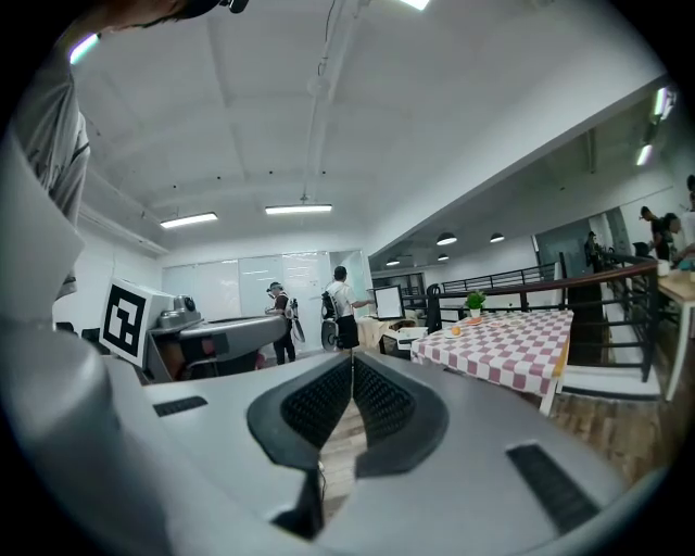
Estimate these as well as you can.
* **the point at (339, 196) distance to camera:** 13.0 ft
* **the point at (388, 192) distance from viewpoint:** 10.6 ft
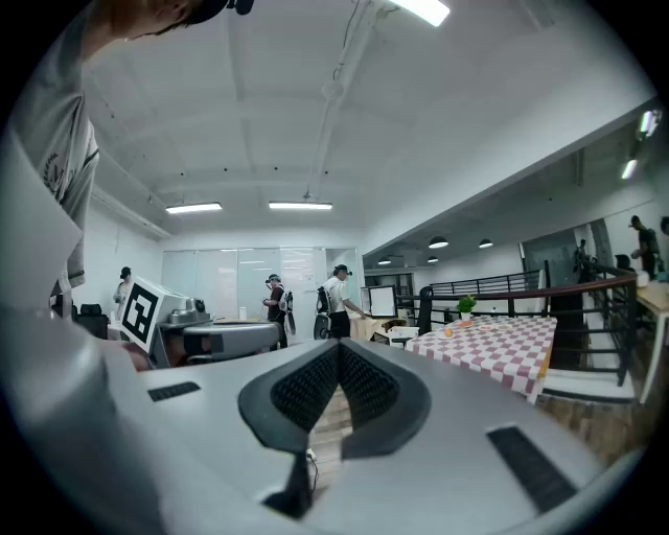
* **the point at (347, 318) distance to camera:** 7.8 ft
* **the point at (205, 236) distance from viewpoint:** 11.1 ft
